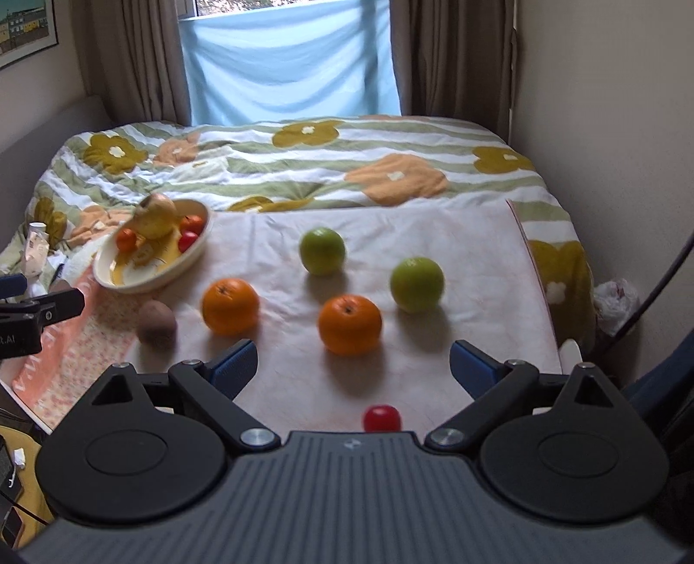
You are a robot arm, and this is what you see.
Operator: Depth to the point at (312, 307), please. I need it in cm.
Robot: 33.7 cm
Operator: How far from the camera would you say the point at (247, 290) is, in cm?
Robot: 30.6 cm
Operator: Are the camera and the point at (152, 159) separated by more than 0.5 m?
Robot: Yes
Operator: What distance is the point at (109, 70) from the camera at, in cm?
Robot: 112.7 cm
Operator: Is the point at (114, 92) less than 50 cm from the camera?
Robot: No
